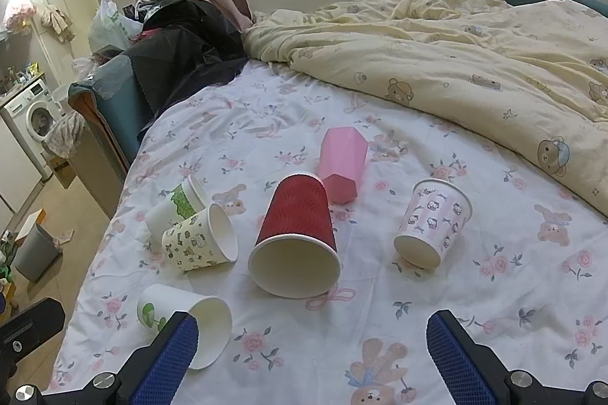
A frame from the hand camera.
**In an unaltered print of this photo, which half, left or right, should you tell a friend to check for the small-print cup at <202, 240>? Answer in JSON.**
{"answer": "left"}

**Which half of the photo would a careless crop have to discard to lose the pink-patterned cup at <440, 209>, right or left? Answer in JSON.**
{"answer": "right"}

**To push the pink-patterned cup at <440, 209> closer to the small-print cup at <202, 240>, which way in the camera image should the gripper shove it, left or right? Answer in JSON.**
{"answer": "left"}

